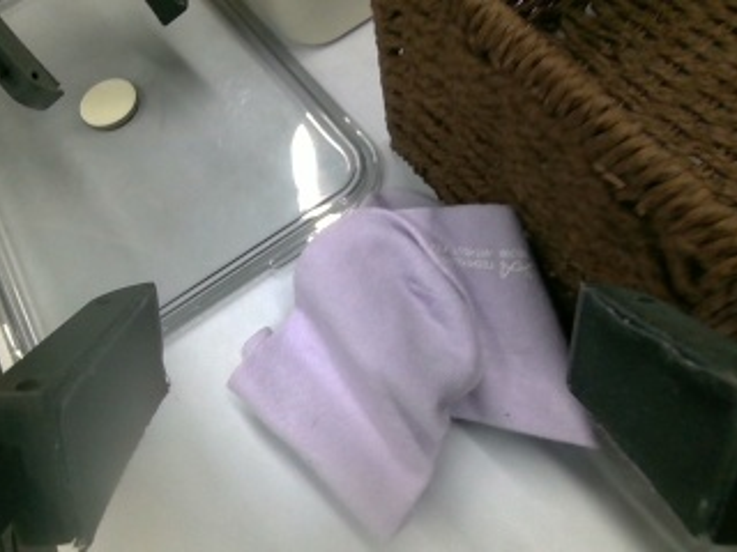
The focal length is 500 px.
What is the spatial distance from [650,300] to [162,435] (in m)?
0.193

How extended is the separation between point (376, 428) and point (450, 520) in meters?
0.043

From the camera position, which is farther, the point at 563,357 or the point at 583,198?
the point at 563,357

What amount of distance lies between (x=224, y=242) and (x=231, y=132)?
6.8 centimetres

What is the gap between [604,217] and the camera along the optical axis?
5.54 inches

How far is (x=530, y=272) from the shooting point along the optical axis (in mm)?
183

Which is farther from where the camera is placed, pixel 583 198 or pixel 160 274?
pixel 160 274

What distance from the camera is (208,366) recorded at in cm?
22.0

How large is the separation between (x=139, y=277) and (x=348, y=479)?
14.0 cm

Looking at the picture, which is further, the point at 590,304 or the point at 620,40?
the point at 620,40

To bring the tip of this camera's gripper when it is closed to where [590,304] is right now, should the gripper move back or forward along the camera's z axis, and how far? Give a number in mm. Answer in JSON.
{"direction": "back", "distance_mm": 22}

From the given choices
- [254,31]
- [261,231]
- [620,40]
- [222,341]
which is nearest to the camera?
[222,341]

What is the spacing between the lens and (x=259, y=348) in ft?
0.692

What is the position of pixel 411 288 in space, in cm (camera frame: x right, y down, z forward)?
(1.6, 0.5, 19.9)

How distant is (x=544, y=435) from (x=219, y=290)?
0.490 feet

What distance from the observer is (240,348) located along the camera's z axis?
0.222 m

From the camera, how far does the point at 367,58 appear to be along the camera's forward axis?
283 millimetres

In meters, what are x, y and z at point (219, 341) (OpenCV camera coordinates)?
(-0.068, 0.030, 0.224)

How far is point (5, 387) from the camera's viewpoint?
0.193 feet

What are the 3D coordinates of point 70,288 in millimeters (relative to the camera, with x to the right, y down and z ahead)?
(-152, 6, 241)

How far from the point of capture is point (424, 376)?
19.2 cm

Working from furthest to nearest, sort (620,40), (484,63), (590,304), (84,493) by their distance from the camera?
(620,40) → (484,63) → (590,304) → (84,493)

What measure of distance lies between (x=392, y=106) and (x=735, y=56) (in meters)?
0.172

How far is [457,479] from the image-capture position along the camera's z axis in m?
0.196

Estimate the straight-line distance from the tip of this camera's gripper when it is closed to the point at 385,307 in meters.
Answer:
0.087

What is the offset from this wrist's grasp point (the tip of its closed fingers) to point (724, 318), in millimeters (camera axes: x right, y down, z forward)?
(82, 3, 7)

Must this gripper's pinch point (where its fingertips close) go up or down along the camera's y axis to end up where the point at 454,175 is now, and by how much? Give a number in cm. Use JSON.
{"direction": "up", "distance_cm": 4.9}
